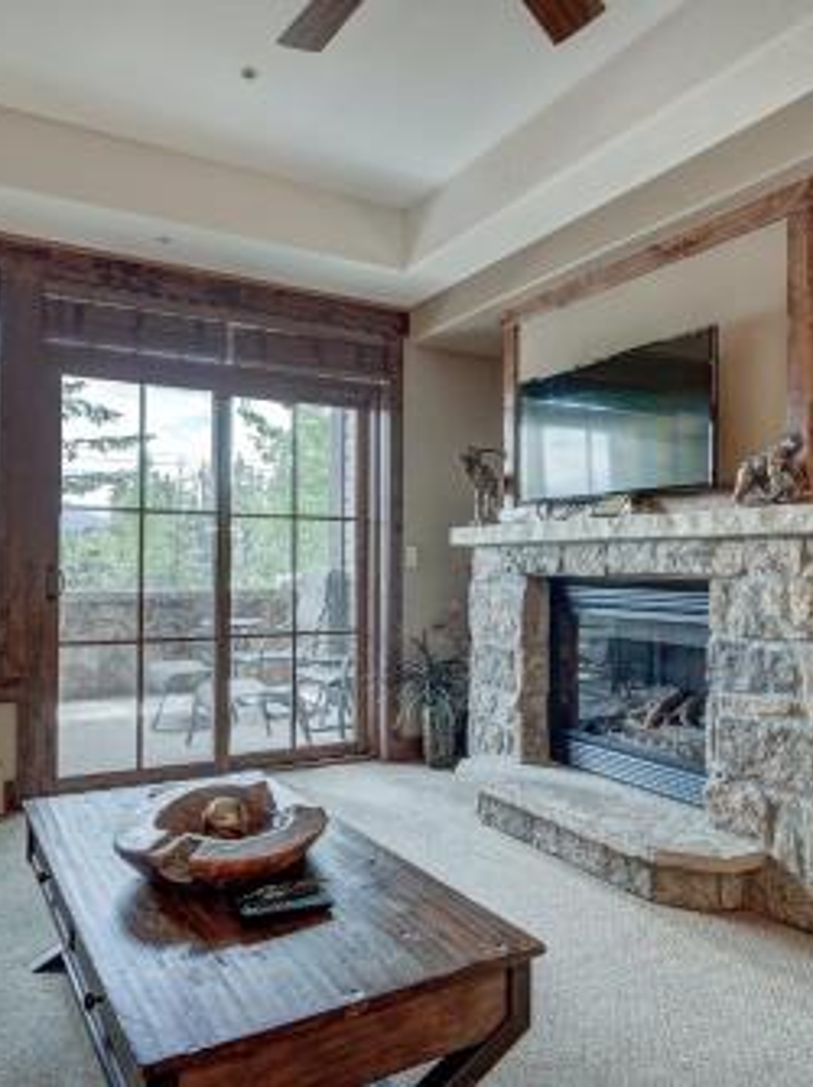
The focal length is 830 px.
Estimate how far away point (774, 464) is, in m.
2.787
